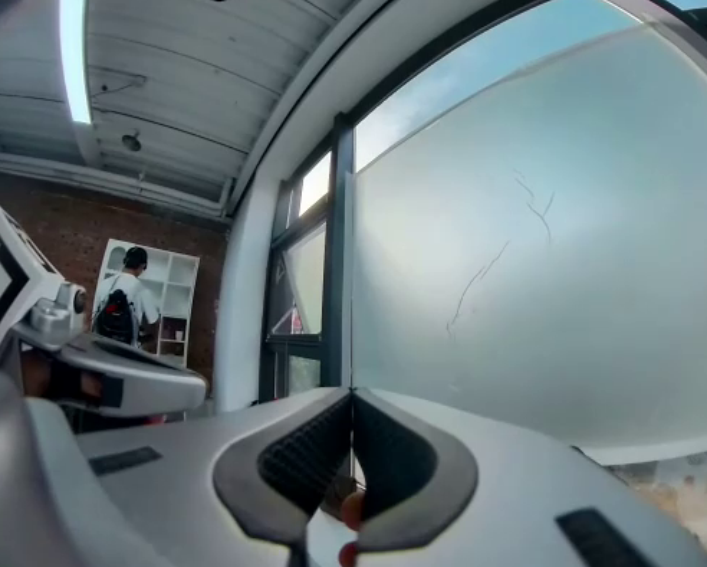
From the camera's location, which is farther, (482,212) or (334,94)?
(334,94)

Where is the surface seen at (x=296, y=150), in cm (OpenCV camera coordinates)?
(-46.6, -108.6, 159.2)

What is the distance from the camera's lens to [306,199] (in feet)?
5.420

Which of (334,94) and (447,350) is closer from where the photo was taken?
(447,350)

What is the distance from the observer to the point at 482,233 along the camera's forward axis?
589 mm

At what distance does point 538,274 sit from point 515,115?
54.7 centimetres

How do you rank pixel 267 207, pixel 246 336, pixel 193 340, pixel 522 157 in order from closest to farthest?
pixel 522 157 < pixel 246 336 < pixel 267 207 < pixel 193 340

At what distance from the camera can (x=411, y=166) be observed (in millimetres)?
849

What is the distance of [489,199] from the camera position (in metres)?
0.581

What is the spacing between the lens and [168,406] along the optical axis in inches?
3.73

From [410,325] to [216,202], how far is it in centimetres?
274.1

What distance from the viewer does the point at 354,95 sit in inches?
45.07

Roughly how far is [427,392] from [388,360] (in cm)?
19.1

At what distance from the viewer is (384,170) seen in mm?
980

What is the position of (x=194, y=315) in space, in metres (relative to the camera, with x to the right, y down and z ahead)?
(-1.788, 0.360, 2.128)

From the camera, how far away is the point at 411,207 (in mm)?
817

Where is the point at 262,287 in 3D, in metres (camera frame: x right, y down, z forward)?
(-0.741, 0.028, 1.693)

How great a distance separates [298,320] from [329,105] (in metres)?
1.467

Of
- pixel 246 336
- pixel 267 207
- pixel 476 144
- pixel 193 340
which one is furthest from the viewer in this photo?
pixel 193 340

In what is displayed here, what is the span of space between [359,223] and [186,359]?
2.135 meters

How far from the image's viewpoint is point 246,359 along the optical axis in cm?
150.5

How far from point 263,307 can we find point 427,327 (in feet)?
4.517

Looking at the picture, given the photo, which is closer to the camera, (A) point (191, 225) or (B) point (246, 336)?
(B) point (246, 336)
